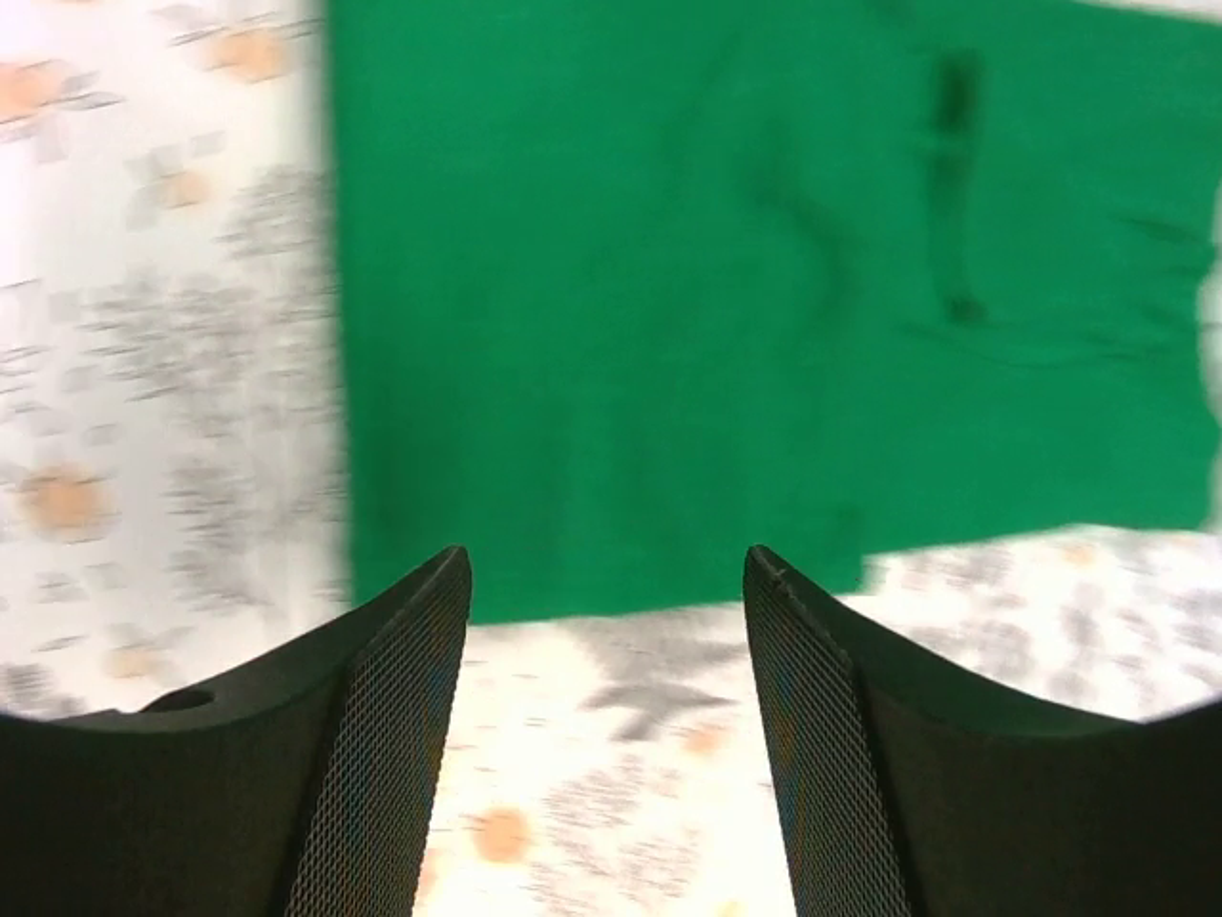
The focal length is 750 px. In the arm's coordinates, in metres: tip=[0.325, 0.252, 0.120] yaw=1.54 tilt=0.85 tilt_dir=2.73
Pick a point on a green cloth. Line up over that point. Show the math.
Green cloth: at (825, 281)
Where the gripper would land: (488, 499)
Offset right in the image ~ 0.126 m
Offset up in the image ~ 0.074 m
Image right, in the arm's axes = (cos(yaw), sin(yaw)) = (cos(1.54), sin(1.54)) = (0.031, 1.000)
Image up, in the arm's axes = (-sin(yaw), cos(yaw)) = (-1.000, 0.031)
Move = offset right * image right + offset up * image up = 0.126 * (0.031, 1.000) + 0.074 * (-1.000, 0.031) = (-0.070, 0.128) m
Goal = tip + move = (0.325, 0.252) + (-0.070, 0.128) = (0.255, 0.380) m
Distance to move = sqrt((-0.070)**2 + 0.128**2) = 0.146 m
Lined up before the move (within 0.02 m)? 0.146 >= 0.02, so no
